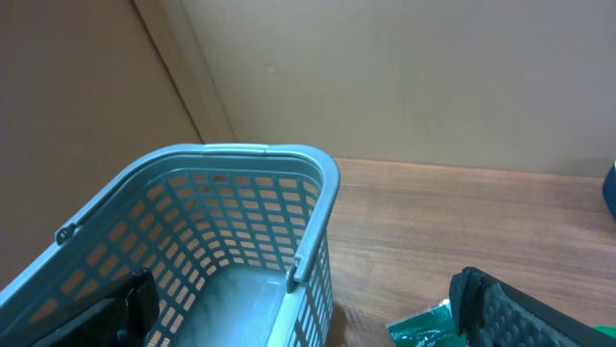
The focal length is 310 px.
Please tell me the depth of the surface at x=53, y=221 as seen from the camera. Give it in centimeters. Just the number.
48.7
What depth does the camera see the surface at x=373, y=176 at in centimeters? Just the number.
73.4
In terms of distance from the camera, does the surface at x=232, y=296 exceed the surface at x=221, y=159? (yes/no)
yes
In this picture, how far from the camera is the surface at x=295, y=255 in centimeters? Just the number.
25.6
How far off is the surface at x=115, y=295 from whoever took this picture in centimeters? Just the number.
7.7
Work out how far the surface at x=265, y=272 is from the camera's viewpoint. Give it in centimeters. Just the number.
55.0
